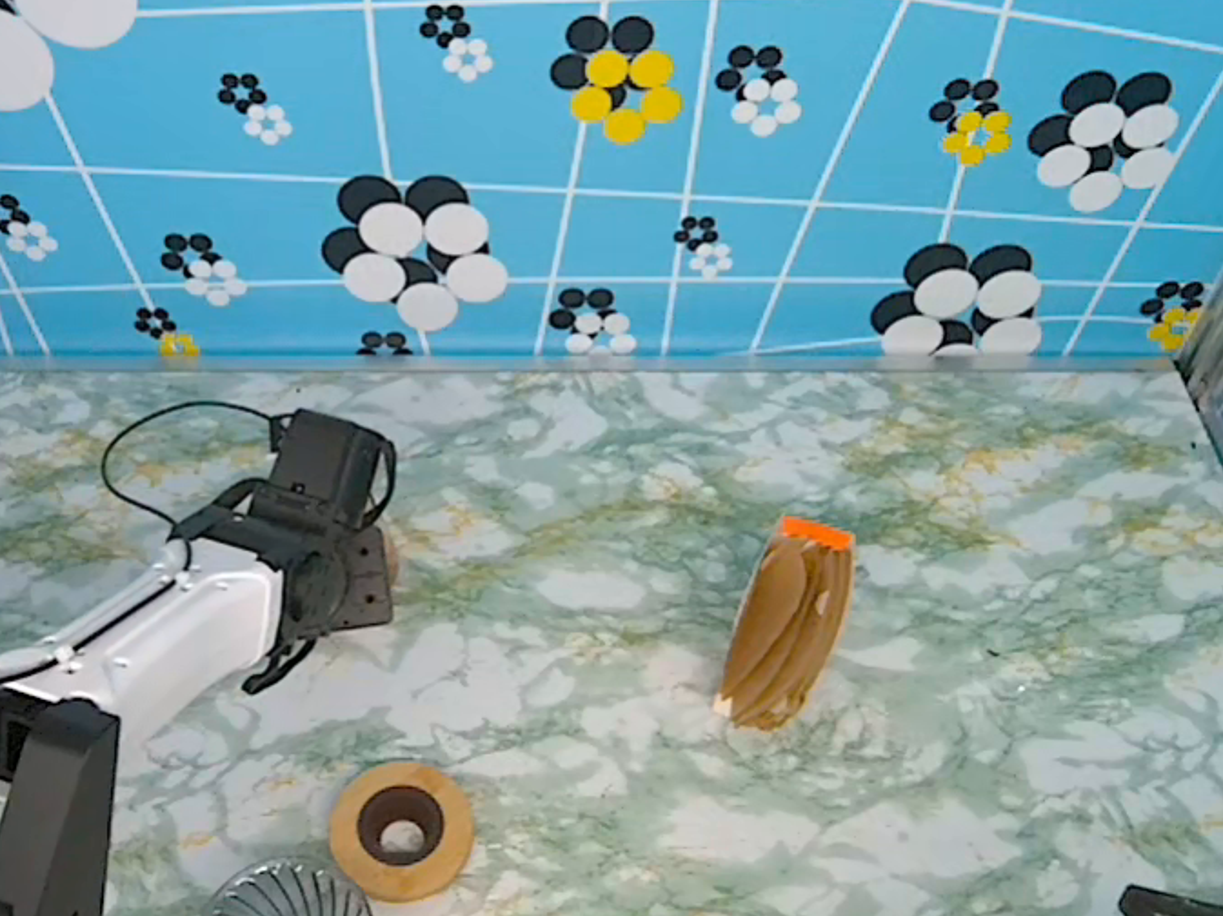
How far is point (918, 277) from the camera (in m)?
1.208
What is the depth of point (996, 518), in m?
1.122
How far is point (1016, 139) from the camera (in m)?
1.096
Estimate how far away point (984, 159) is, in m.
1.110
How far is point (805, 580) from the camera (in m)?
0.960
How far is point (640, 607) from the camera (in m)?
1.064
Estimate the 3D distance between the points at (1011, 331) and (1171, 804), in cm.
46.8
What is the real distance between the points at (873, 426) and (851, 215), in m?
0.186
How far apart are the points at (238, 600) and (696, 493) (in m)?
0.574
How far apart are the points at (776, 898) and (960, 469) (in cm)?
43.5
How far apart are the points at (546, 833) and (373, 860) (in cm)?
12.6
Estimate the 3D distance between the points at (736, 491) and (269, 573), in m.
0.566
